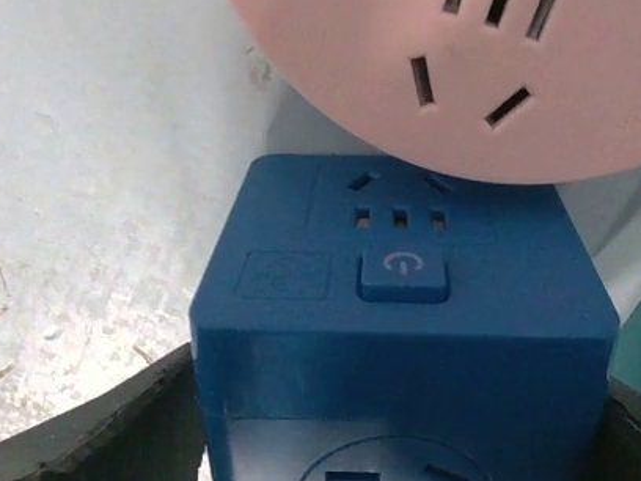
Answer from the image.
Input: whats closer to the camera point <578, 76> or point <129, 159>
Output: point <578, 76>
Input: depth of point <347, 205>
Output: 11.9 cm
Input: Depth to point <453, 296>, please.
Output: 9.5 cm
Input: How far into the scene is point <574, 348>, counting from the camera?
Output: 8.7 cm
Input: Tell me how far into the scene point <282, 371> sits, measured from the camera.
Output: 9.3 cm
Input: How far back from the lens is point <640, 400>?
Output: 9.9 cm
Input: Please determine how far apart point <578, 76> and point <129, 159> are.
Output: 9.0 cm
